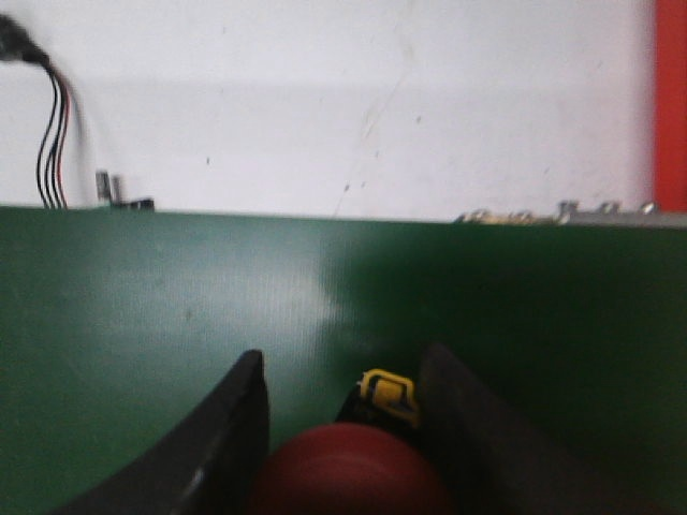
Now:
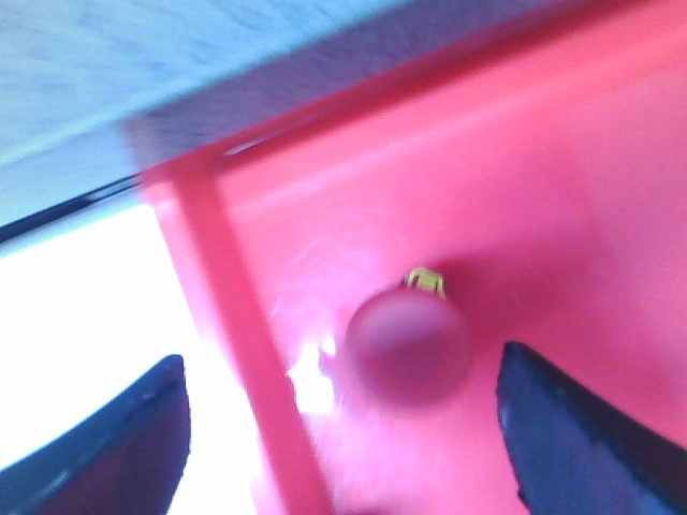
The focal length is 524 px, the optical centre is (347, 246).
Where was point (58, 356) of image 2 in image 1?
[445, 28]
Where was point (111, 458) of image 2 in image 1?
on the gripper
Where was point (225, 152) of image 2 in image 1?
out of view
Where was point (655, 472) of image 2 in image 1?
on the gripper
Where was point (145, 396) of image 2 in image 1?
on the gripper
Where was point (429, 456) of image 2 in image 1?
out of view
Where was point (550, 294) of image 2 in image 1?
out of view
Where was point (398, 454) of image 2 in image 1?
out of view
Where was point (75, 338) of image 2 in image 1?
[466, 18]
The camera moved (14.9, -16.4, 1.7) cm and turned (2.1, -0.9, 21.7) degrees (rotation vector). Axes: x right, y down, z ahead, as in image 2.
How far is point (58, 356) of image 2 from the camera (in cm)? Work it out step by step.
Match in image 1: (445, 28)
Lens distortion: small
Corrected for the turn = (445, 28) rotated by (-2.1, 0.9, -21.7) degrees = (369, 28)
Disparity in y = 28 - 356 = -328 px
Pixels from centre = 28 - 246 = -218 px
Depth = (focal length * move down - pixels from centre * move ahead) / disparity = (524 * (-16.4) - (-218) * 1.7) / (-328) = (-8593.6 - (-370.6)) / (-328) = -8223 / (-328) = 25.1 cm
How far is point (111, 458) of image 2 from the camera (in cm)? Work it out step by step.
Match in image 1: it moves with the camera, so can't triangulate
Depth ~ 7.8 cm
